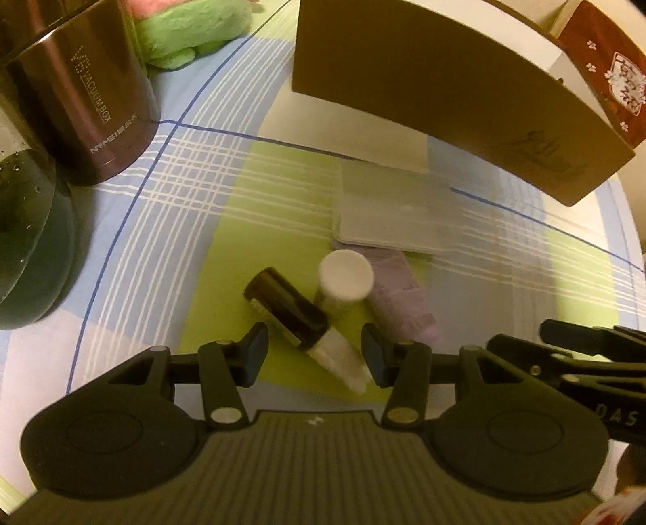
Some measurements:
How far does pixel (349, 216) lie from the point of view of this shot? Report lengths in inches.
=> Estimated at 8.3 in.
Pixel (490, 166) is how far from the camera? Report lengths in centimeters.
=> 25.3 cm.
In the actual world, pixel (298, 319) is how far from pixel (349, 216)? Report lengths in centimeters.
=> Somewhere around 8.9 cm.
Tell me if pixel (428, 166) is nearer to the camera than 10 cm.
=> no
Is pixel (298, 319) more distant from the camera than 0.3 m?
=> no
